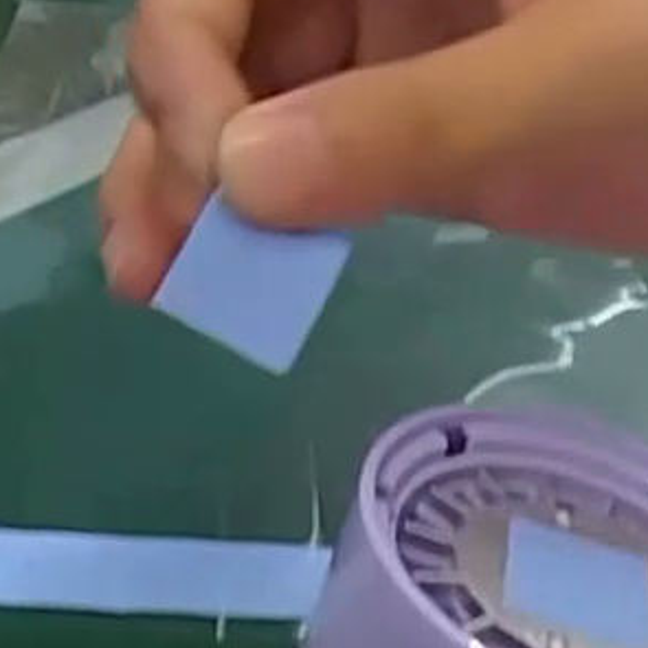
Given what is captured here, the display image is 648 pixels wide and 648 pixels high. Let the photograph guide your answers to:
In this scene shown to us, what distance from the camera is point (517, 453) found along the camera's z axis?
205 millimetres

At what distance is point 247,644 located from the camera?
246mm

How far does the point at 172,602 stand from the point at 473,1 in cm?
12.4

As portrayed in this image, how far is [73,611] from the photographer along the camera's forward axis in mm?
247

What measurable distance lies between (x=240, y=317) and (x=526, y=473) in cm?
5.7

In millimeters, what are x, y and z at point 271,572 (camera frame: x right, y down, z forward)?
(-10, 48, 260)

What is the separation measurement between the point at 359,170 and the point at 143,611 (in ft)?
0.369

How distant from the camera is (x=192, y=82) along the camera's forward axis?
175 mm

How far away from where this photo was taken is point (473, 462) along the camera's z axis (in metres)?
0.203

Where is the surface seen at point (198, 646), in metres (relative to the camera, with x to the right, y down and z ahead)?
(-0.023, 0.059, 0.245)

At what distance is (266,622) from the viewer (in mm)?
251

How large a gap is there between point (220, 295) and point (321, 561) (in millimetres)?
104

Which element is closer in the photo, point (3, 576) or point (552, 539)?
point (552, 539)

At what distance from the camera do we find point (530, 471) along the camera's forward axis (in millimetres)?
206

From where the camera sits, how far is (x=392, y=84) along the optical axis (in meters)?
0.175

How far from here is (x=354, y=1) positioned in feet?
0.652

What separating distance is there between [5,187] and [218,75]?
24.4 centimetres

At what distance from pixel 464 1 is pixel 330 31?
22 millimetres

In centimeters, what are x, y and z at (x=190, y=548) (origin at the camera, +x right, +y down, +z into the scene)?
(-2.7, 4.4, 26.3)
